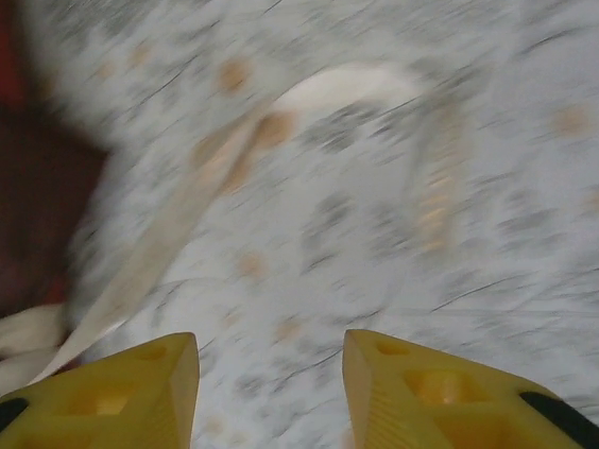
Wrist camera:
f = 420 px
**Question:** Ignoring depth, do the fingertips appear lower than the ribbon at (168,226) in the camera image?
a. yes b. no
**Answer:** a

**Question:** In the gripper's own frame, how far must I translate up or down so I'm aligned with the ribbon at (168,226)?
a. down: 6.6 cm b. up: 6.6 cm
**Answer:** a

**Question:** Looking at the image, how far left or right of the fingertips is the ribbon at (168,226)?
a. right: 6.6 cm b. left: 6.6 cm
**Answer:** b

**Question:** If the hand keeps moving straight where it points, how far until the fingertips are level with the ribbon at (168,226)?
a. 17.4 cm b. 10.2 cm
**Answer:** a

